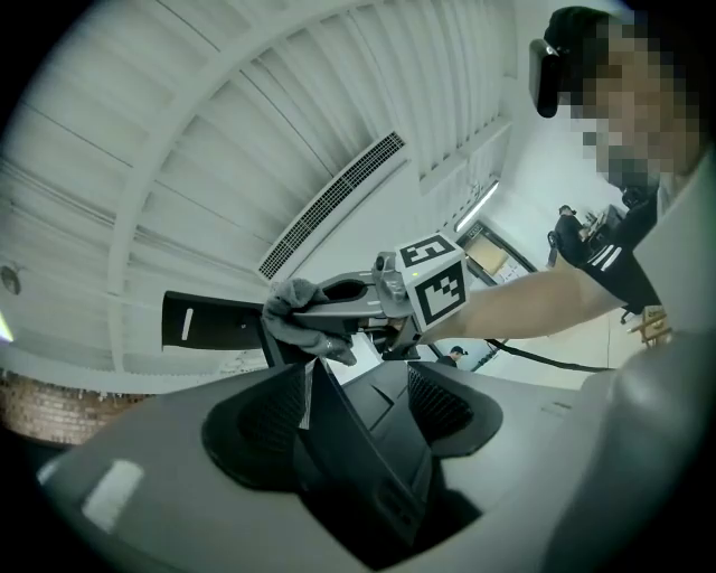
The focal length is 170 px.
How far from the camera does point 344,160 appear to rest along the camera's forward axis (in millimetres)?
1132

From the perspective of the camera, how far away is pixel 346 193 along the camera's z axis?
1035 millimetres

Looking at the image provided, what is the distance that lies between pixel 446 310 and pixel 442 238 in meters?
0.08

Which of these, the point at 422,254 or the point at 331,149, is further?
the point at 331,149

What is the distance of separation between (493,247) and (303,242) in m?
3.78

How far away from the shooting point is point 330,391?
156mm

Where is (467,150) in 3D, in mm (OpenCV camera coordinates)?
(1389, -1676, 1582)

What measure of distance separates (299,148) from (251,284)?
4.056ft

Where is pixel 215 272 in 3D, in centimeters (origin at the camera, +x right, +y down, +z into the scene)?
(-115.3, -8.6, 114.2)

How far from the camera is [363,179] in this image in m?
1.01

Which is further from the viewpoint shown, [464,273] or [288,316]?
[288,316]

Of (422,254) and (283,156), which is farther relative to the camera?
(283,156)

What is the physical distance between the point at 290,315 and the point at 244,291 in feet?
5.42

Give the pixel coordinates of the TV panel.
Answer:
(359,448)

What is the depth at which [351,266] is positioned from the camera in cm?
171.1

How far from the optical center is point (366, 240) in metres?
1.52

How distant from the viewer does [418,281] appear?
13.8cm

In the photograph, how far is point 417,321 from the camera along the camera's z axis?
6.13 inches
